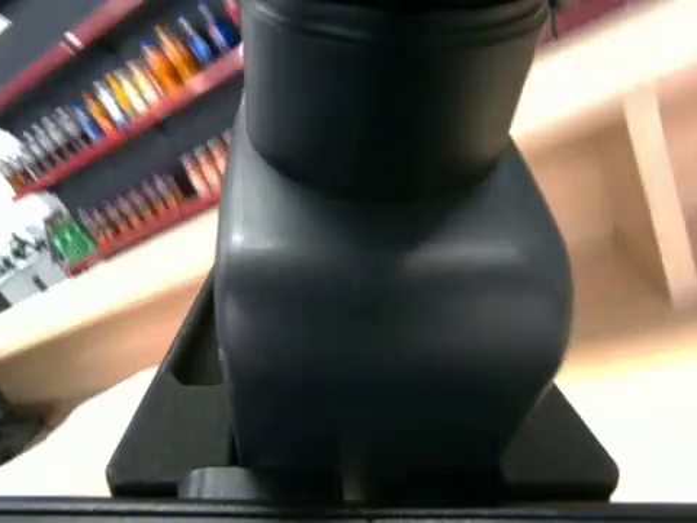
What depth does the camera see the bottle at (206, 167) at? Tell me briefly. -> The bottle at (206, 167) sits about 1.80 m away.
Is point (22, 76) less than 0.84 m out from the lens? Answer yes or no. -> No
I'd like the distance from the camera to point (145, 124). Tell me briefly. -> About 1.86 m.
